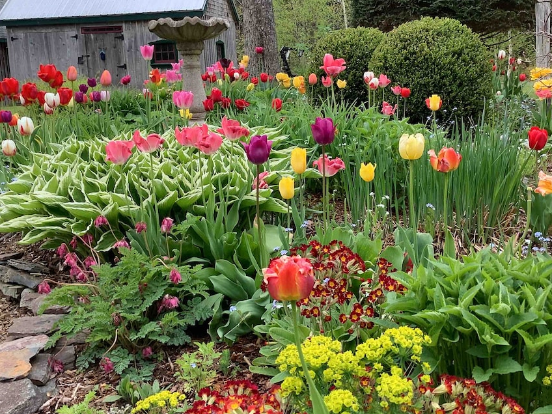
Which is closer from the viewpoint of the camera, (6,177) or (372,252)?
(372,252)

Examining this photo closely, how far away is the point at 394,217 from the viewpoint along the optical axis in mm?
3682

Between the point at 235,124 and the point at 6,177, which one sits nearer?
the point at 235,124

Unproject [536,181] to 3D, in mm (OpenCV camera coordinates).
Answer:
(1852, -178, 3810)

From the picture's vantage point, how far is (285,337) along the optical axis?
1919 mm

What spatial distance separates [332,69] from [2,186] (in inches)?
105

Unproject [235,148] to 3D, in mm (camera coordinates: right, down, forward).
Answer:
(-287, -428, 4037)

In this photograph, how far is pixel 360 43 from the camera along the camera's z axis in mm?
7736

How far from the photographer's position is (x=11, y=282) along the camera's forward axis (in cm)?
348

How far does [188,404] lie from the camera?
197 centimetres

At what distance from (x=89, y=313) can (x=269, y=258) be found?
789 mm

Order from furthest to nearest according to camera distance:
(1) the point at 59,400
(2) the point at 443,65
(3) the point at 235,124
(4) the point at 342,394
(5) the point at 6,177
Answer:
(2) the point at 443,65, (5) the point at 6,177, (3) the point at 235,124, (1) the point at 59,400, (4) the point at 342,394

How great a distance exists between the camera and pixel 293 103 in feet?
20.7

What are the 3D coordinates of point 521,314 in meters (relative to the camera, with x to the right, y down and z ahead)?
(0.70, 0.31, 1.54)

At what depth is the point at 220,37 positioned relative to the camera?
19044 millimetres

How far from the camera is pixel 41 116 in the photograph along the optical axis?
5.87m

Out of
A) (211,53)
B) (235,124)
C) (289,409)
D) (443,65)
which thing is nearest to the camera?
(289,409)

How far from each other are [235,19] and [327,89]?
1625 centimetres

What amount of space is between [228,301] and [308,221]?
28.8 inches

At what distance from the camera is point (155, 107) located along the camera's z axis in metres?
6.72

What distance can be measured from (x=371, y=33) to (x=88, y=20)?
40.0 ft

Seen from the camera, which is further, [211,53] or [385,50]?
[211,53]

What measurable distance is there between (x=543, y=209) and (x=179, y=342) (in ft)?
6.51
